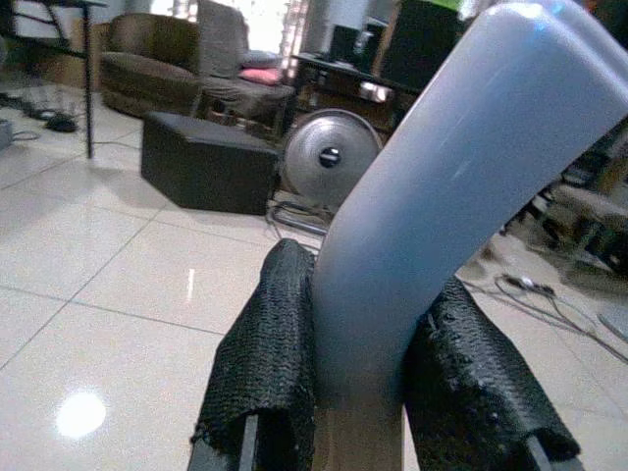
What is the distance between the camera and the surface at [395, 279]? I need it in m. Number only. 0.062
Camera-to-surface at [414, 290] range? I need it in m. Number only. 0.062
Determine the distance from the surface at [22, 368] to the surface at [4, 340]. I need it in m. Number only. 0.090
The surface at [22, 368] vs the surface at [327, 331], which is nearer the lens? surface at [327, 331]
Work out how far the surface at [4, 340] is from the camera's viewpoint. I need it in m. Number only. 0.812
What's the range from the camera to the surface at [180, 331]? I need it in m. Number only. 0.950
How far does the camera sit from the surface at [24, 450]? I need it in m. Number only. 0.644
